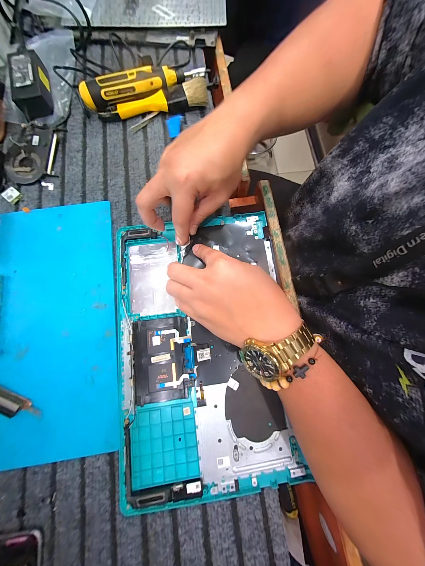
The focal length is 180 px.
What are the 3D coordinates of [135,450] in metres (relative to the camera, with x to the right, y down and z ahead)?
(-0.093, 0.203, 0.222)

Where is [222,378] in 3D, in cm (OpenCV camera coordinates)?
(1.4, 12.6, 24.3)

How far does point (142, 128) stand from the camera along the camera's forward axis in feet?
1.07

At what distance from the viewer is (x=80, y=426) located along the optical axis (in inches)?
9.07

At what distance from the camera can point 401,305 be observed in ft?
0.53

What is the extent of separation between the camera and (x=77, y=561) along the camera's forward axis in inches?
8.19

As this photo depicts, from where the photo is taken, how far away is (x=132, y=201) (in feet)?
0.97

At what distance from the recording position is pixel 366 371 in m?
0.19

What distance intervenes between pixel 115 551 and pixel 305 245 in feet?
1.50

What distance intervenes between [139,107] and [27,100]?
0.18 meters

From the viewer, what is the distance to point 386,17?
0.19 metres

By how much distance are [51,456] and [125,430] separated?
9.3 cm

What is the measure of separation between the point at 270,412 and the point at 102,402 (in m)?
0.22

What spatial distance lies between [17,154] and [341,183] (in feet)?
1.62

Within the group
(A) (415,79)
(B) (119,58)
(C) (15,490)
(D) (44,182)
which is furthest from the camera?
(B) (119,58)

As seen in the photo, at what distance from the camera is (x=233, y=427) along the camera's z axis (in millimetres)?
231

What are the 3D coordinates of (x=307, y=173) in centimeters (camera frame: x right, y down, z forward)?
(61.6, -71.3, 119.2)

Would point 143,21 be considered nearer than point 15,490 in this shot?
No

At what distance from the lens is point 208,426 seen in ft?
0.75

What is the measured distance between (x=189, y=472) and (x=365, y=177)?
15.59 inches

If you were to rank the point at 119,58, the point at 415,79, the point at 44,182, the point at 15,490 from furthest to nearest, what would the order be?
1. the point at 119,58
2. the point at 44,182
3. the point at 15,490
4. the point at 415,79

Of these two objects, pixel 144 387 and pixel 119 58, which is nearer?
pixel 144 387

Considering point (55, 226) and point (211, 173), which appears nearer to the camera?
point (211, 173)
